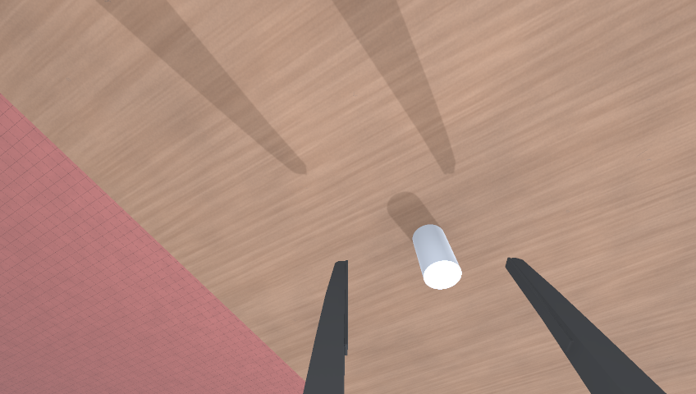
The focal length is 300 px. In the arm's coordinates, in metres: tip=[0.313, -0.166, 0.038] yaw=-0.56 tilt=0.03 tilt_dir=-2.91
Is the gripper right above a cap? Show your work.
Cap: at (436, 257)
Spot straight below the gripper: (411, 214)
Error right in the image ≈ 0.006 m
Error up in the image ≈ -0.007 m
Image right, in the arm's axes = (cos(yaw), sin(yaw)) = (cos(-0.56), sin(-0.56)) = (0.847, -0.531)
Image up, in the arm's axes = (-sin(yaw), cos(yaw)) = (0.531, 0.847)
Move = error right * image right + error up * image up = 0.006 * (0.847, -0.531) + (-0.007) * (0.531, 0.847) = (0.001, -0.009) m
Goal = tip + move = (0.313, -0.166) + (0.001, -0.009) = (0.314, -0.175) m
Length of the move = sqrt(0.001^2 + (-0.009)^2) = 0.009 m
Lined up (within 0.02 m)? 0.009 < 0.02, so yes
